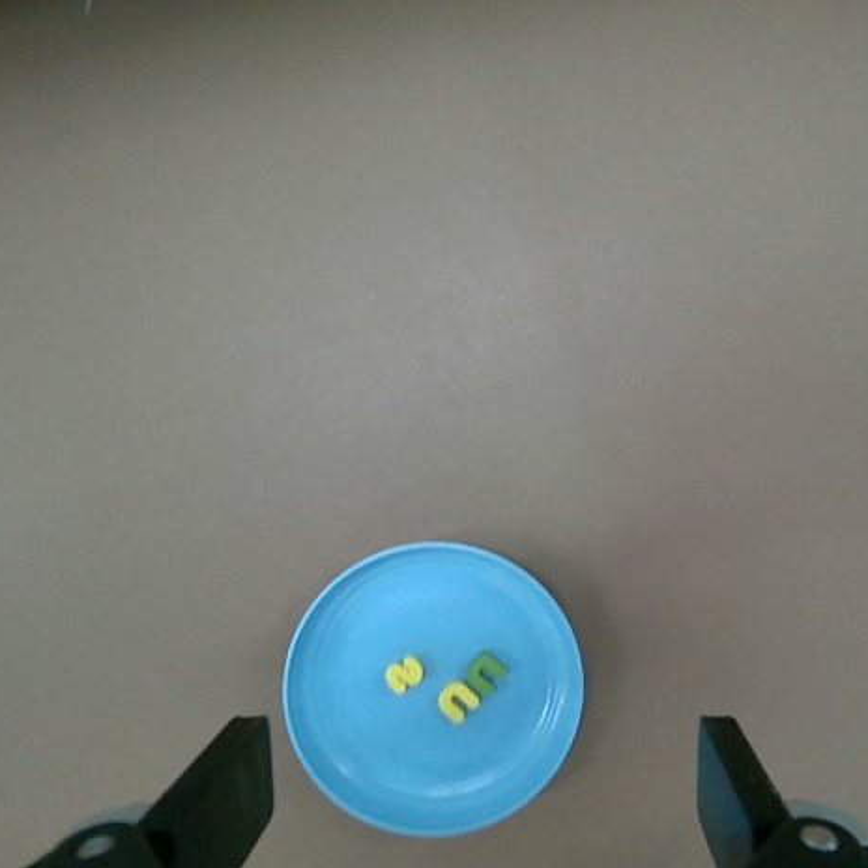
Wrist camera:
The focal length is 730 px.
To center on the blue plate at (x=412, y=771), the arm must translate left.
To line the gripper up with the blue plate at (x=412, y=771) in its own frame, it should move 0.073 m left and 0.182 m down.
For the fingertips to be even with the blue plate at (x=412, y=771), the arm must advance 0.317 m.
